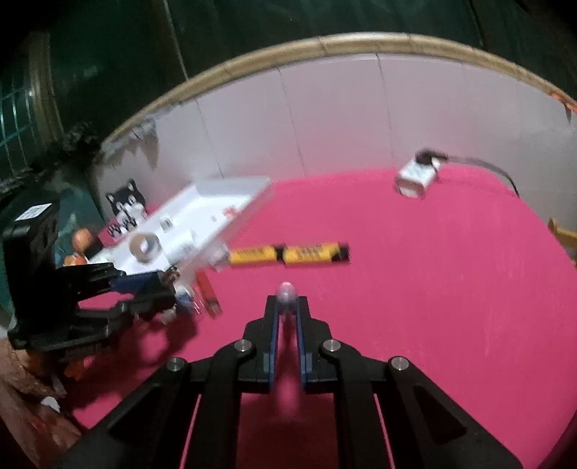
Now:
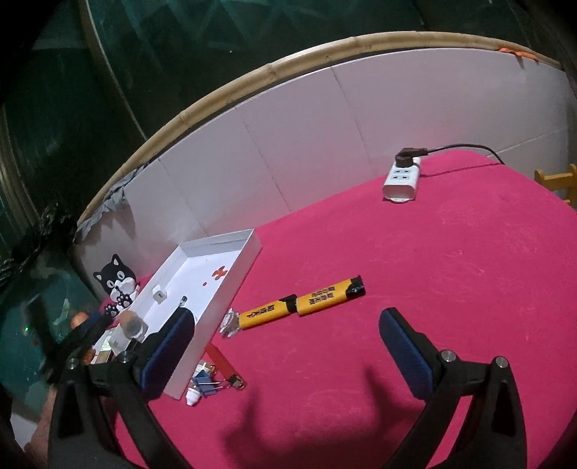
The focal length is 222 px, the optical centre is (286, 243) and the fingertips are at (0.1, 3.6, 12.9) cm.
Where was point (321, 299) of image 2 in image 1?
[308, 256]
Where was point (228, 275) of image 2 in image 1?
[235, 215]
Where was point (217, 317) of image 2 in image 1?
[213, 250]
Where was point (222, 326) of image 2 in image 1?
[214, 259]
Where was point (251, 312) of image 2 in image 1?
[243, 252]
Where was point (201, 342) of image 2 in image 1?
[194, 268]
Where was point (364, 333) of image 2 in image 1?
[336, 294]
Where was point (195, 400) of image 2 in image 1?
[171, 319]
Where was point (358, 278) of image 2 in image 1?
[345, 246]
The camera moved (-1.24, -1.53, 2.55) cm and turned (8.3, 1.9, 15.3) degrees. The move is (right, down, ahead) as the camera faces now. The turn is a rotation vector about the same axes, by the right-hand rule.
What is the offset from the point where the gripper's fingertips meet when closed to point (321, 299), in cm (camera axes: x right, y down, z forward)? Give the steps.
Same point in image 1: (308, 256)
Lens distortion: too large to triangulate
Depth by eye: about 23.3 cm
Right of the camera: about 3.8 cm
Down from the camera: about 6.1 cm
Offset = (right, down, depth) - fingertips = (3.8, 6.1, 23.3) - (0.1, 3.6, 12.9) = (3.7, 2.5, 10.4) cm
Between the fingers? no
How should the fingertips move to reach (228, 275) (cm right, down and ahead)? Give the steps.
Same point in image 1: (235, 215)
Lens distortion: too large to triangulate
Depth by eye: about 31.6 cm
Right of the camera: about -8.5 cm
Down from the camera: about 4.7 cm
Offset = (right, down, depth) - fingertips = (-8.5, 4.7, 31.6) - (0.1, 3.6, 12.9) = (-8.6, 1.1, 18.7) cm
Between the fingers? no
